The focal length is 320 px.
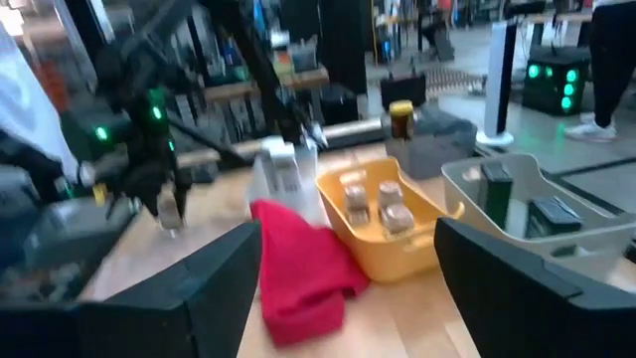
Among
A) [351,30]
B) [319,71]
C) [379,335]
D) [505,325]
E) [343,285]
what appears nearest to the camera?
[505,325]

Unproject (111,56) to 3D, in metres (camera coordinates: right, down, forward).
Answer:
(-0.261, -0.156, 0.408)

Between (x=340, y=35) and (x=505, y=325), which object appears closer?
(x=505, y=325)

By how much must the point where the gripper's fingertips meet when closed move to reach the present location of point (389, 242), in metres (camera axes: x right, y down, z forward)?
(0.071, 0.054, 0.255)

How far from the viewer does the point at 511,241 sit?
33.3 centimetres

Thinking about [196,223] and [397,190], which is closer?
[397,190]

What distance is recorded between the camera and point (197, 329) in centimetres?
6.1

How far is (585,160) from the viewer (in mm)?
2045

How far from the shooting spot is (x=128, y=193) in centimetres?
44.8

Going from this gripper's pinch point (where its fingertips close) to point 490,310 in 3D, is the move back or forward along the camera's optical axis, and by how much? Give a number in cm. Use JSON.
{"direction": "back", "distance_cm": 3.1}

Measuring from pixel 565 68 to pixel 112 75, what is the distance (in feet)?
9.694

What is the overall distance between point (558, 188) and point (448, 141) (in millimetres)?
218

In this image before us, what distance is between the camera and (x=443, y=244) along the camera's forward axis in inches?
3.96

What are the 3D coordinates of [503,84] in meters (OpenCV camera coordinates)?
(1.093, -0.551, 1.871)

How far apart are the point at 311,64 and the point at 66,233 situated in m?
1.046

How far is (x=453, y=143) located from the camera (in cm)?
61.7

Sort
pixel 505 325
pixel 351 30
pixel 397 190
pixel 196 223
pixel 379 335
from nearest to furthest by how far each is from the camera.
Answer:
pixel 505 325 → pixel 379 335 → pixel 397 190 → pixel 196 223 → pixel 351 30

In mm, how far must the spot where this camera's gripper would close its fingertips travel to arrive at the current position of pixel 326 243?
303

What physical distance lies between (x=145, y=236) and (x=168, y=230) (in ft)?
0.122

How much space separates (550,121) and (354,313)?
2.994m

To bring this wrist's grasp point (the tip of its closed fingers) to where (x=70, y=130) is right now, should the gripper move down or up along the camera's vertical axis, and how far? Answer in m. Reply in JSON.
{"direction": "up", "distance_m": 0.077}

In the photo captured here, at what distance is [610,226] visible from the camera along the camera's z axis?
1.139ft

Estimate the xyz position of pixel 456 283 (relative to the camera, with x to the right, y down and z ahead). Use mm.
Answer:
(41, 31, 93)

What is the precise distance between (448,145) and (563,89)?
2.522 meters

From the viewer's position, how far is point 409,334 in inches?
12.71

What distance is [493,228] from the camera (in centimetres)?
35.0

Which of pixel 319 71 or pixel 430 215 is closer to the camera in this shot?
pixel 430 215
